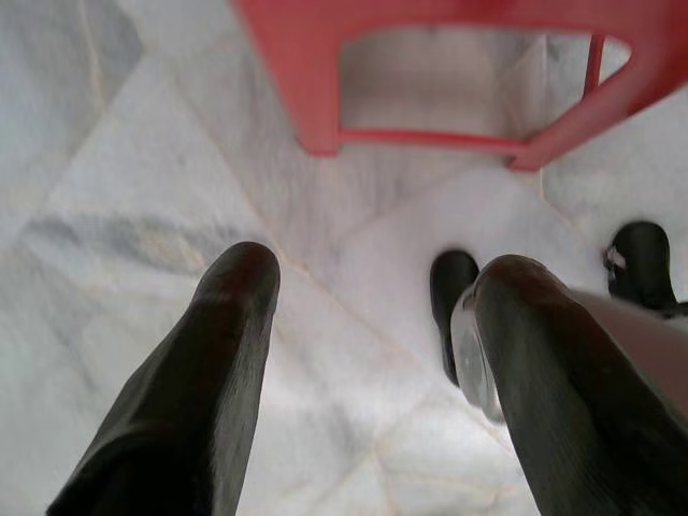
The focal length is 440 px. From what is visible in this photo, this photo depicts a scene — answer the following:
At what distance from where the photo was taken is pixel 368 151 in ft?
1.94

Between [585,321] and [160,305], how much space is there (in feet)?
2.16

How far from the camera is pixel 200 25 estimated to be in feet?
1.93

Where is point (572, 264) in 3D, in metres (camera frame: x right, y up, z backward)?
(0.309, -0.011, -0.594)

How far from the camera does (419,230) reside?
601 mm

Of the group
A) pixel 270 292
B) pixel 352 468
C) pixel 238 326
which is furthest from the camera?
pixel 352 468

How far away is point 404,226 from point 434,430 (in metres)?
0.30

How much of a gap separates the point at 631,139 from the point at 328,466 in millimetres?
622

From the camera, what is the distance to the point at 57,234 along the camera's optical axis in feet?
2.12

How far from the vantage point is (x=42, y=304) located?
0.67m

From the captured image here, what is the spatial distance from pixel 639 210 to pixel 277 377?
55.0 centimetres

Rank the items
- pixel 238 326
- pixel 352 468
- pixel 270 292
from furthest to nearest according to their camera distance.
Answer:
pixel 352 468
pixel 270 292
pixel 238 326

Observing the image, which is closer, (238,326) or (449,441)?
(238,326)

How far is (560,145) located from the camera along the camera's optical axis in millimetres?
422

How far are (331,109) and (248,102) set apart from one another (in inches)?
11.73

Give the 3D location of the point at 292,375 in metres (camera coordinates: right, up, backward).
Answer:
(-0.077, -0.174, -0.644)

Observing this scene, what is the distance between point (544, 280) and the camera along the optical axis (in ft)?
0.29

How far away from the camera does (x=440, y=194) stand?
0.59m

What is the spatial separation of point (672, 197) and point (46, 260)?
0.89m

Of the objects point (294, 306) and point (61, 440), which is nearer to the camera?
point (294, 306)

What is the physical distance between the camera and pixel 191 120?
60.7 cm

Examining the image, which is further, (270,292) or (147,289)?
(147,289)

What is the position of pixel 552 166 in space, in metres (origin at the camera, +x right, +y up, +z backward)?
(0.273, 0.120, -0.578)
